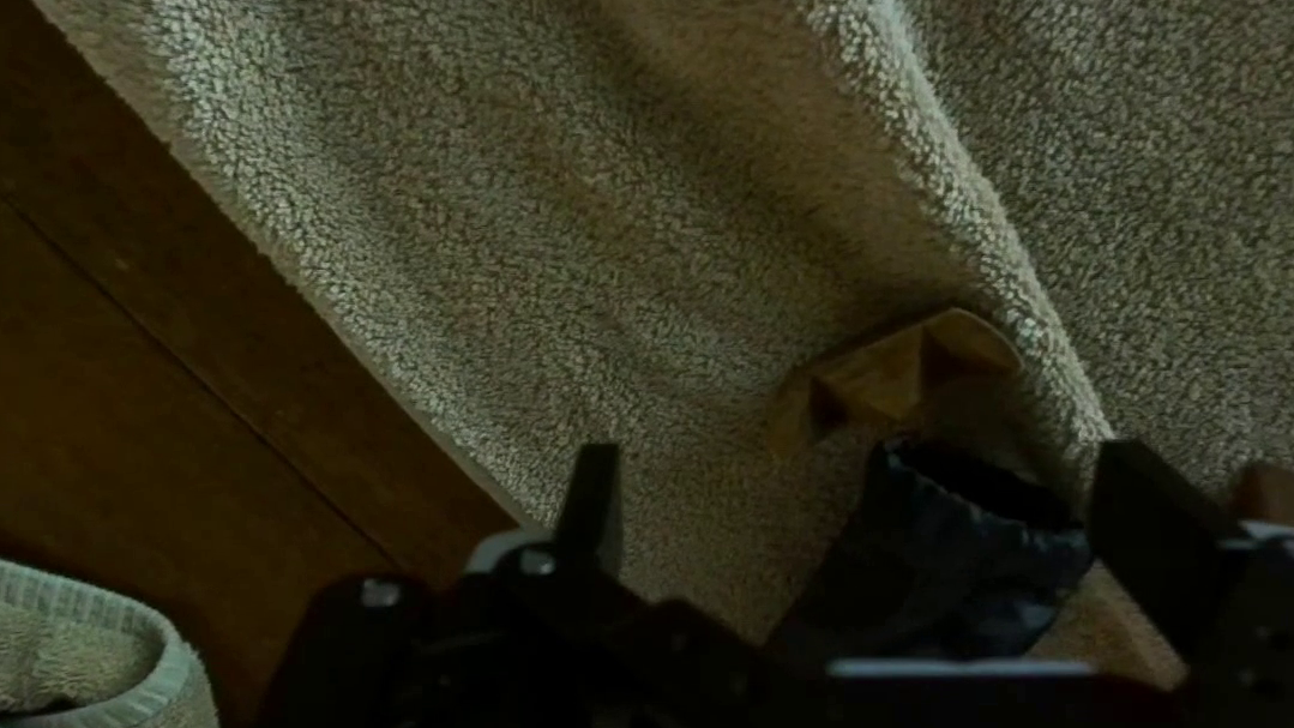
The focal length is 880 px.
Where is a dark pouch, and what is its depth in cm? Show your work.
Location: (930, 571)
Edges: (840, 532), (1038, 641)
Apparent size = √((1038 - 840)² + (641 - 532)²) = 226 px
Actual size ≈ 6.5 cm
Distance from the camera = focal length × actual size / apparent size = 880 × 6.5 / 226 = 25.3 cm
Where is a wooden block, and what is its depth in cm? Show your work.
Location: (884, 383)
Edges: (766, 424), (1005, 336)
Apparent size = √((1005 - 766)² + (424 - 336)²) = 255 px
Actual size ≈ 7.4 cm
Distance from the camera = focal length × actual size / apparent size = 880 × 7.4 / 255 = 25.5 cm
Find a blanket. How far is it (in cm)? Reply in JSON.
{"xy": [668, 228], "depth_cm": 25.6}
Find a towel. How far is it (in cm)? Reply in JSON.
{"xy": [150, 697], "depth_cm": 31.0}
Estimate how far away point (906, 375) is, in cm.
25.2
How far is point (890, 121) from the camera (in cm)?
22.4
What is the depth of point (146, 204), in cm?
26.0
